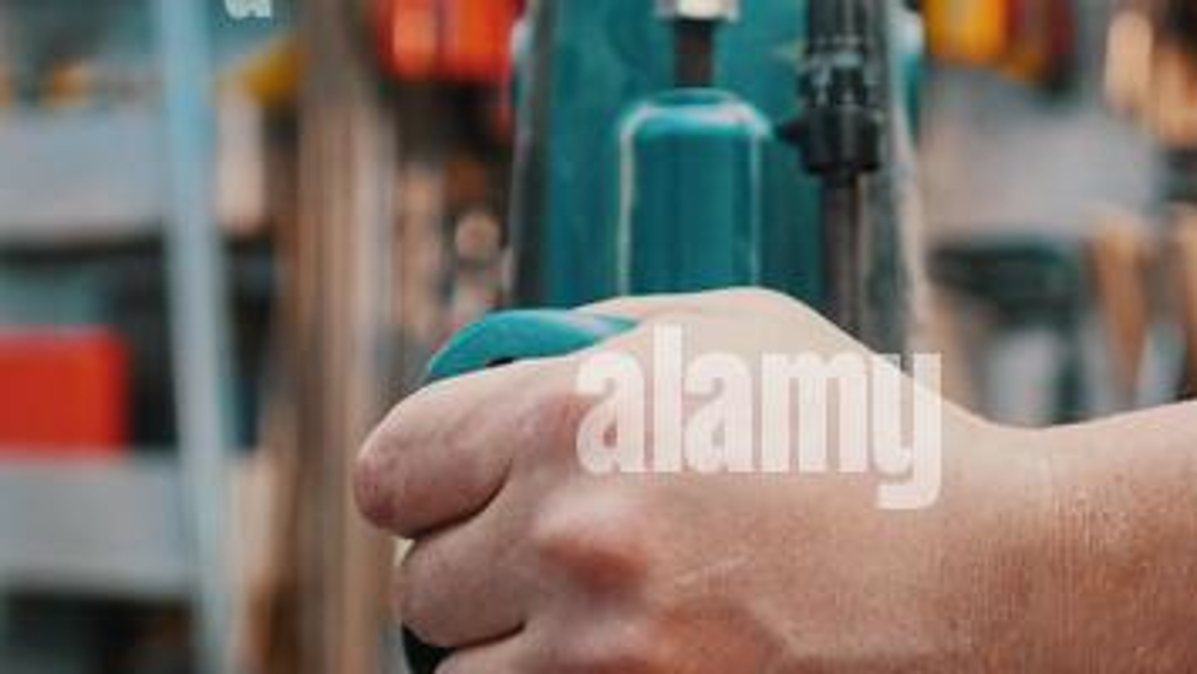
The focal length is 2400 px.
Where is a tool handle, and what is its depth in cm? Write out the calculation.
Position in the image: (493, 355)
Edge pixels: (406, 665), (537, 311)
Span in pixels = √((537 - 406)² + (665 - 311)²) = 377 px
Actual span ≈ 7.0 cm
Distance = focal length · actual span / span in pixels = 2400 · 7.0 / 377 = 44.6 cm
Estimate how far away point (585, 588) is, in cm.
43.2
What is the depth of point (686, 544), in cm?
43.3
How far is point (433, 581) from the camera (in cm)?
44.8
